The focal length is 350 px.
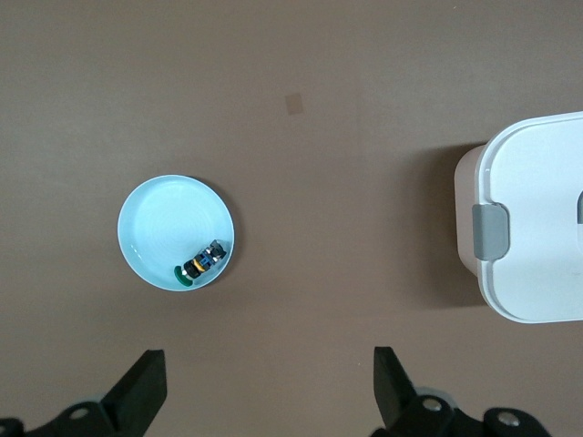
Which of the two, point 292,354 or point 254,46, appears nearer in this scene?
point 254,46

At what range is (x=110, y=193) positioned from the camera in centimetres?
56.2

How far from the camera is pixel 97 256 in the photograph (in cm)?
57.9

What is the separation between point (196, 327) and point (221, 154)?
0.948 feet

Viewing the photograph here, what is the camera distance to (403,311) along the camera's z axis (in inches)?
22.36

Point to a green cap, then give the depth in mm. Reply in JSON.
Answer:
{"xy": [203, 265], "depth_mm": 532}

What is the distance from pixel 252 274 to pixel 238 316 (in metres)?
0.077

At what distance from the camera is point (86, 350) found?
0.606 meters

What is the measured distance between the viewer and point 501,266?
1.300ft

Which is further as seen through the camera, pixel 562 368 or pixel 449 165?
pixel 562 368

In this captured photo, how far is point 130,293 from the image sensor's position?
0.586 m

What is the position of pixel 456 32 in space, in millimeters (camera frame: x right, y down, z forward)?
(233, -273, 501)

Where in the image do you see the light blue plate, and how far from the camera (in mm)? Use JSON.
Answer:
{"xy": [159, 218], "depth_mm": 563}

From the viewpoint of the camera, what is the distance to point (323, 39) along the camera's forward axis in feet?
1.677

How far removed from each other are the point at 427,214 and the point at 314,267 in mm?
193

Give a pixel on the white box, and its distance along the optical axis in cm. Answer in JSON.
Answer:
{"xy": [534, 228], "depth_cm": 38.8}

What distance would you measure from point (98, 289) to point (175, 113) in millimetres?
319

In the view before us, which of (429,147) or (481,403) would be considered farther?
(481,403)

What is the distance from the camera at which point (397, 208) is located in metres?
0.544

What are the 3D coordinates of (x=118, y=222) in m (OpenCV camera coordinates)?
(-0.275, 0.000, 0.551)
